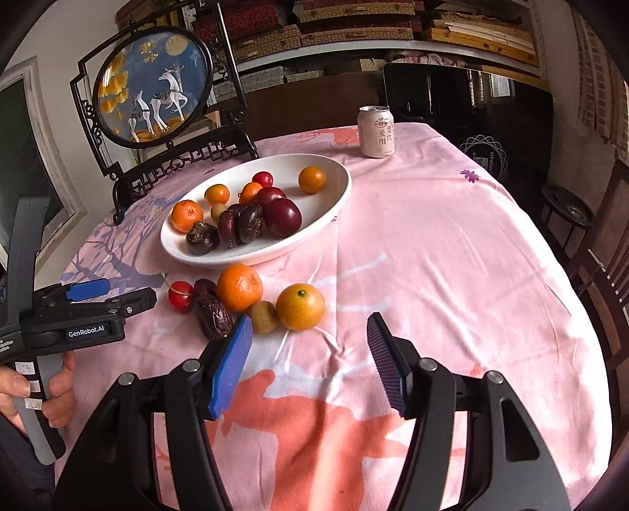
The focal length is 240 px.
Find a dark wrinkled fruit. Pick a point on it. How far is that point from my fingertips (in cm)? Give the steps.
Where the fingertips would meet: at (313, 324), depth ≈ 12.9 cm
Dark wrinkled fruit: at (250, 220), depth ≈ 23.6 cm
Forward = object depth − fingertip depth = 23.6 − 12.9 = 10.7 cm
Right of the fingertips ≈ -6.2 cm
Down from the fingertips ≈ -7.3 cm
Total distance = √(forward² + right² + down²) = √(10.7² + (-6.2)² + (-7.3)²) = 14.4 cm
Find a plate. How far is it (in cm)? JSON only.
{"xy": [317, 208], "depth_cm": 28.8}
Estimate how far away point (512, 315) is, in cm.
14.1
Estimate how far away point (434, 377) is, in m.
0.07
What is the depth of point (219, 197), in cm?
32.2
